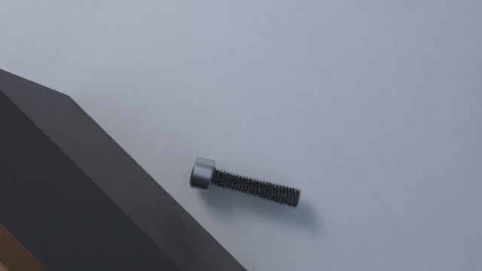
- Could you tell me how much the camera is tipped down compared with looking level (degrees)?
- 87 degrees.
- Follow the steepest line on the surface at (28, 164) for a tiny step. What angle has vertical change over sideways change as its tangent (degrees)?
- 0 degrees.
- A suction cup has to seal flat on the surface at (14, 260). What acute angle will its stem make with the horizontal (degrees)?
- 0 degrees.
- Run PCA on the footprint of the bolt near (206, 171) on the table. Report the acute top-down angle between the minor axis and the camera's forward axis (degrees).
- 15 degrees.
